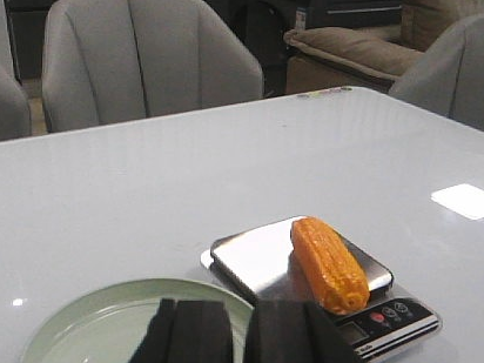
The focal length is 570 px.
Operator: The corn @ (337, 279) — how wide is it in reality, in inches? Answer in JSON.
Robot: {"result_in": 1.8}
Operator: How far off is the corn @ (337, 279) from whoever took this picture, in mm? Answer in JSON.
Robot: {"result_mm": 467}
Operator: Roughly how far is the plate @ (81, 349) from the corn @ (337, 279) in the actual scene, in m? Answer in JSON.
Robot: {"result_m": 0.218}
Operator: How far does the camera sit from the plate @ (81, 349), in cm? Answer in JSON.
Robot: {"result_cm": 47.5}
